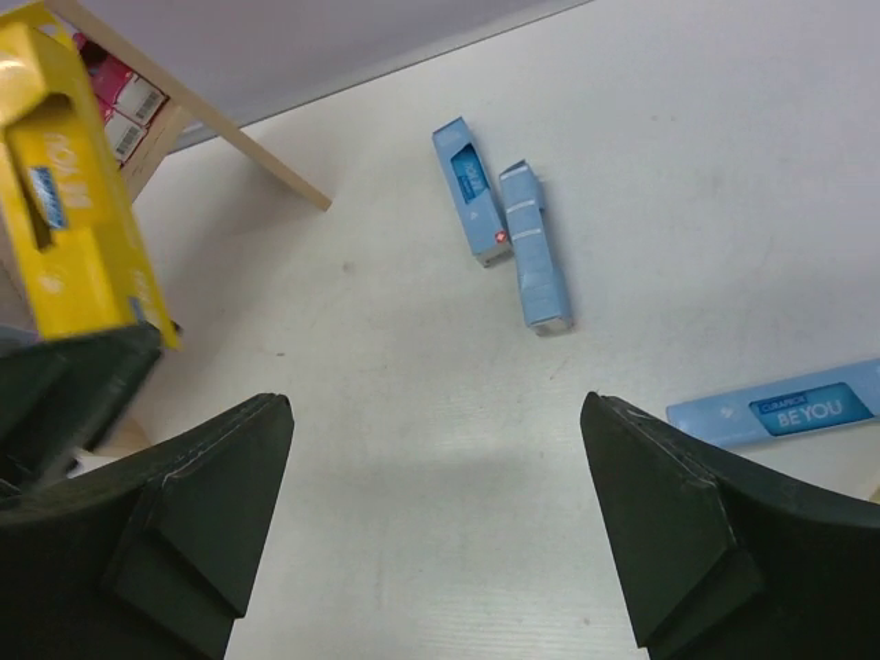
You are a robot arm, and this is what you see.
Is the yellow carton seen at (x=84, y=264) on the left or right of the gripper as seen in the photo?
left
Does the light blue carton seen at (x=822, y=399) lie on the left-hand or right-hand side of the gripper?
right
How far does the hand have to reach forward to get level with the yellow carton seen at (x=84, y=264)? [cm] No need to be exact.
9
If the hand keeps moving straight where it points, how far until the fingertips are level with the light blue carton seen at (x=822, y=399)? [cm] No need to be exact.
12
